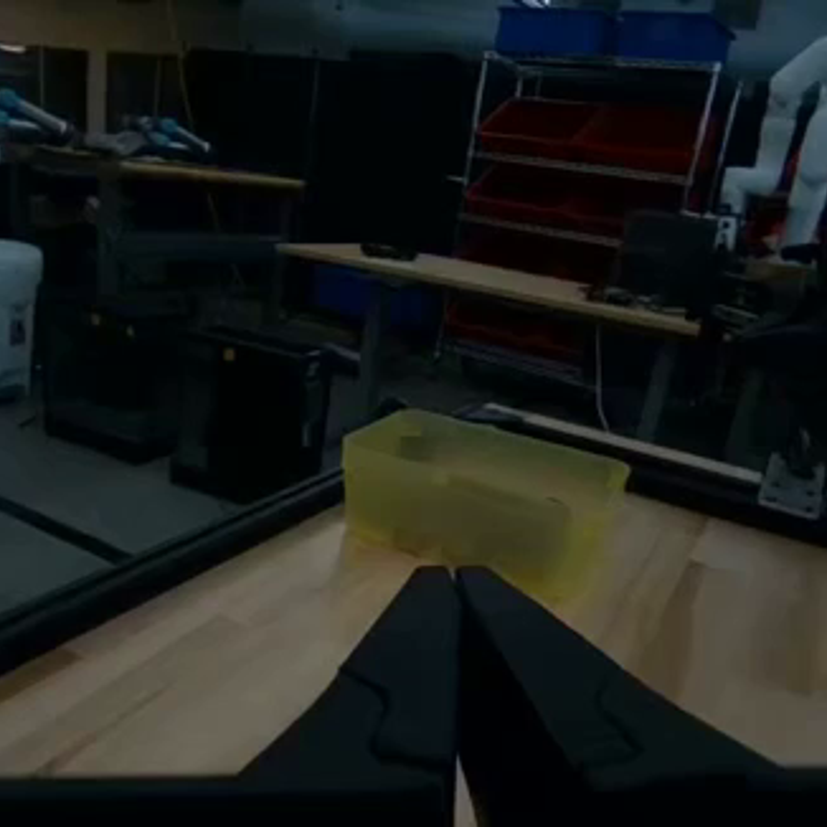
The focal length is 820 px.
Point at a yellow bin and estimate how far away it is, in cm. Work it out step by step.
Location: (468, 493)
Edges: (343, 466), (605, 535)
Apparent size = sqrt((605 - 343)**2 + (535 - 466)**2) = 271 px
Actual size ~ 18.0 cm
Distance = focal length * actual size / apparent size = 820 * 18.0 / 271 = 54.5 cm
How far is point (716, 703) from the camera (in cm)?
44.1
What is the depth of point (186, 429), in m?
2.76
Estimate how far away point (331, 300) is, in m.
4.02
